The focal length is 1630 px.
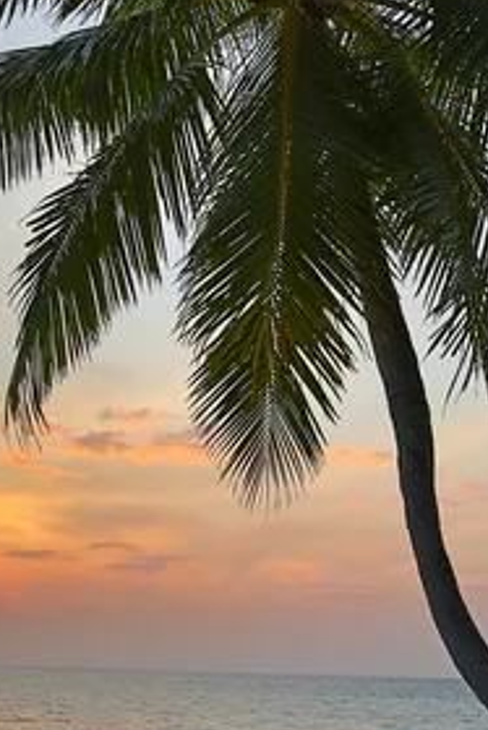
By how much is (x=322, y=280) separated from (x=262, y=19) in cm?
149

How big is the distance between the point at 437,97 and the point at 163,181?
144 cm

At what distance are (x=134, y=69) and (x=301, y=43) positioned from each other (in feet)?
2.78

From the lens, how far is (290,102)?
7.52 m

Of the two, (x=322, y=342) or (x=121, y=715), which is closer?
(x=322, y=342)

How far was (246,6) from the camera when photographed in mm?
8051

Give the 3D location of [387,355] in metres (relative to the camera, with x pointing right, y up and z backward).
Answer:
(0.67, 0.04, -7.58)

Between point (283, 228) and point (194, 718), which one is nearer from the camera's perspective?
point (283, 228)

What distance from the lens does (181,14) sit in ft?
25.6

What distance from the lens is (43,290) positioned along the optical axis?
798 centimetres

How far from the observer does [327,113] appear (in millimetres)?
7506

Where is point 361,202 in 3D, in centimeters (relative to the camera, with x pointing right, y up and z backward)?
(55, 76, -754)

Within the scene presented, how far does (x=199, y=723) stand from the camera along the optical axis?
71.4 metres

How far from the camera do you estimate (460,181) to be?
7.88 metres

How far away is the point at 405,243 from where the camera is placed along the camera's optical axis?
311 inches

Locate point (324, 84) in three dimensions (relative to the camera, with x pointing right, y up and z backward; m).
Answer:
(0.38, 1.33, -7.64)

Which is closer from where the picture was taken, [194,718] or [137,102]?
[137,102]

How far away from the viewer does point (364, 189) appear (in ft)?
24.8

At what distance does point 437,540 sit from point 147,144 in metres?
2.40

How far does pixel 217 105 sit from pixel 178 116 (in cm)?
26

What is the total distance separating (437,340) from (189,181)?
1.54m
